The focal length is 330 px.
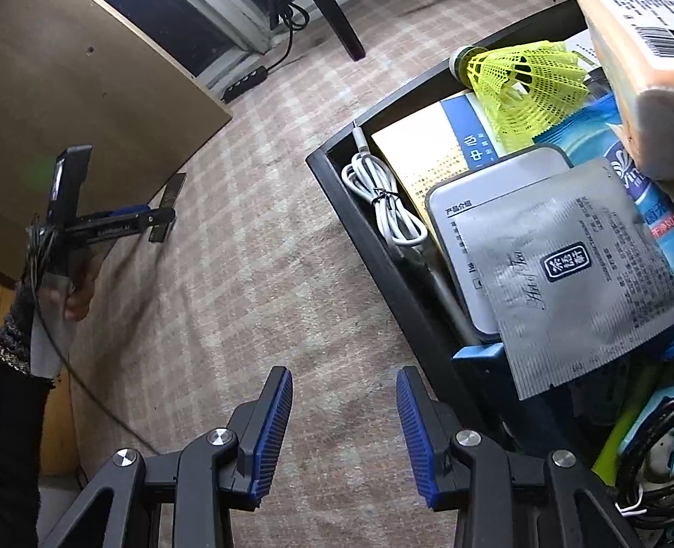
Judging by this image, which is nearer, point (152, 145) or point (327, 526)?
point (327, 526)

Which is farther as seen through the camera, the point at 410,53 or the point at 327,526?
the point at 410,53

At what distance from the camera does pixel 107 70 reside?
25.1 cm

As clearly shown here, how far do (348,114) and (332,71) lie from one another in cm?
7.8

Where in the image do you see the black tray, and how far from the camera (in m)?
(394,283), 0.146 m

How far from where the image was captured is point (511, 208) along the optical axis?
0.364 ft

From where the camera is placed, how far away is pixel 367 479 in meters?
0.168

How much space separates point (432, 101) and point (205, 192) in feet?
0.847

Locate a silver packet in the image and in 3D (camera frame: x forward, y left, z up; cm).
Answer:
(569, 272), at (8.8, -7.7, 0.1)

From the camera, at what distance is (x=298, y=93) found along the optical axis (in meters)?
0.302

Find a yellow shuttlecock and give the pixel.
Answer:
(522, 76)

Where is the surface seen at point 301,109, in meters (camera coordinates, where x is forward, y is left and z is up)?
(0.291, 0.035, 0.162)

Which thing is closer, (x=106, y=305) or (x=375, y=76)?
(x=375, y=76)

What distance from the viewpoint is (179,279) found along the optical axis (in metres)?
0.313

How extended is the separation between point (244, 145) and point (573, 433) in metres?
0.358

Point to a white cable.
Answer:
(384,203)

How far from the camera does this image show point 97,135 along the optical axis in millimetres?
307

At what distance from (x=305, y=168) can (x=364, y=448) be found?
0.213m

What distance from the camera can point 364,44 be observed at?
280mm

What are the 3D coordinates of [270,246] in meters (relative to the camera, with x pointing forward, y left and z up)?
(0.257, 0.053, 0.022)

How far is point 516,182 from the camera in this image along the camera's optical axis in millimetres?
113
